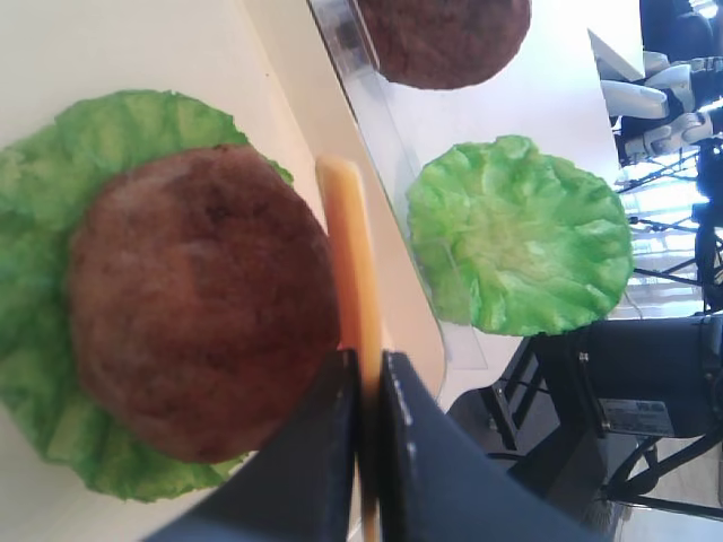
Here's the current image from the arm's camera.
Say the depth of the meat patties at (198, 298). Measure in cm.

15.0 centimetres.

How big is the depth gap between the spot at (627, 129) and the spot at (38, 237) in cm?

110.2 centimetres.

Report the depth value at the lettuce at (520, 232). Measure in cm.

28.2 centimetres.

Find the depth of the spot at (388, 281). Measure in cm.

26.9 centimetres.

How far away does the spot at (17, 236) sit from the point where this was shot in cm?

14.0 centimetres.

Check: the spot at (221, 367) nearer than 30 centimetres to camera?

Yes.

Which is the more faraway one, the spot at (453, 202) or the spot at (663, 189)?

The spot at (663, 189).

